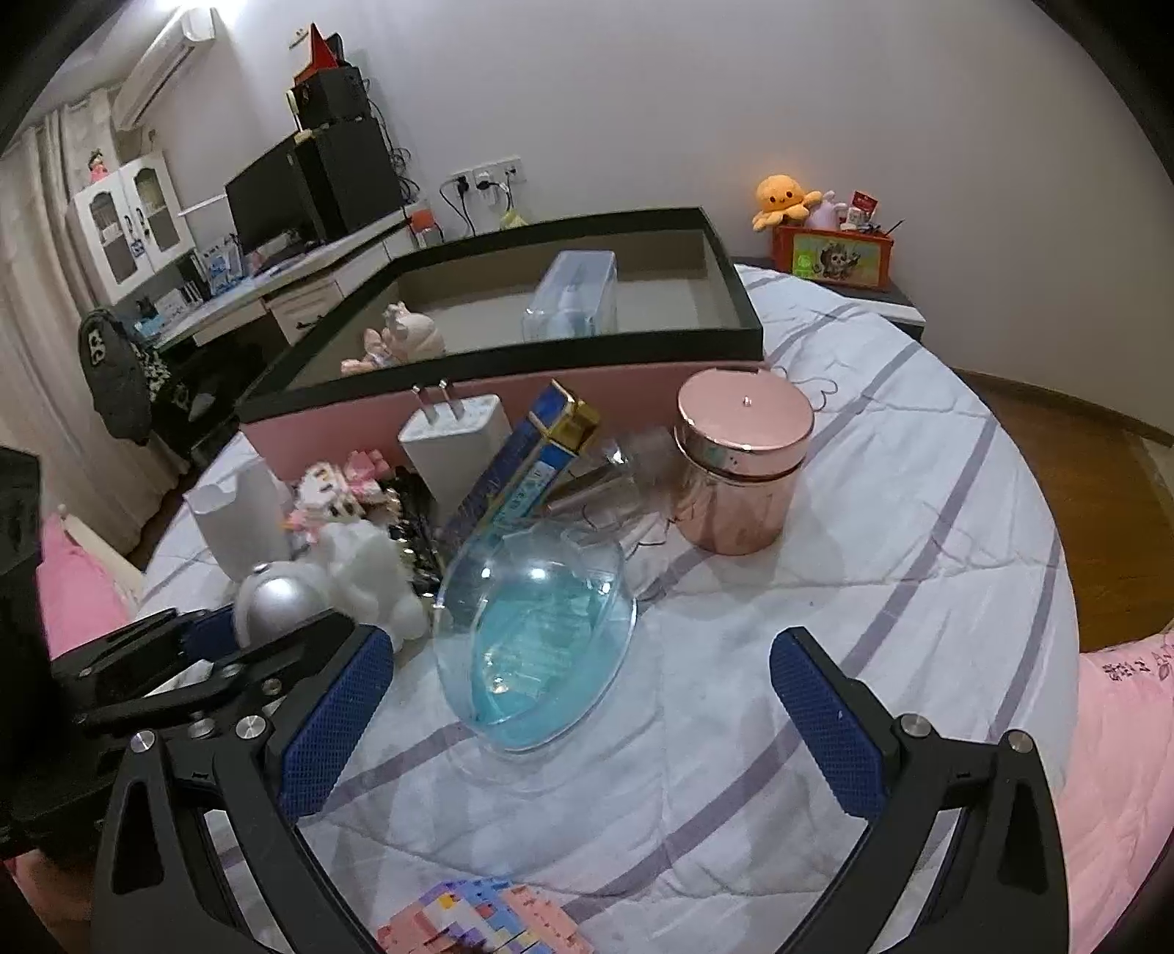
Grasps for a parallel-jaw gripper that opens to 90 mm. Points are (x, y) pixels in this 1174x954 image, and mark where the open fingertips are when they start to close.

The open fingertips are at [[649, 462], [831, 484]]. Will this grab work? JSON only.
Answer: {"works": true}

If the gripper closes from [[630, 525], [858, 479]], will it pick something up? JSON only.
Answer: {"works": true}

